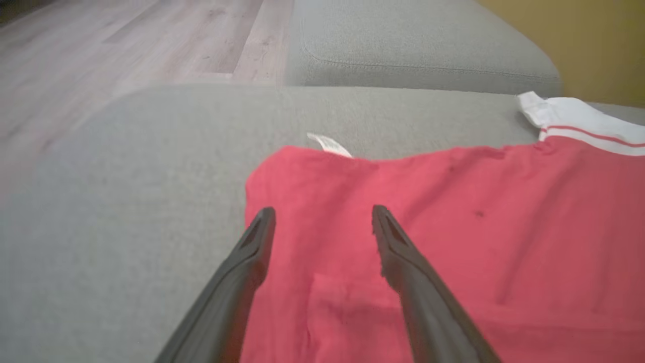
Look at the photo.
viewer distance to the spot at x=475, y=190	18.2cm
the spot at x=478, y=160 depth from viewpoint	19.4cm
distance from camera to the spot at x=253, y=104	25.7cm
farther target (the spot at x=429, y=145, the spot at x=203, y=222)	the spot at x=429, y=145
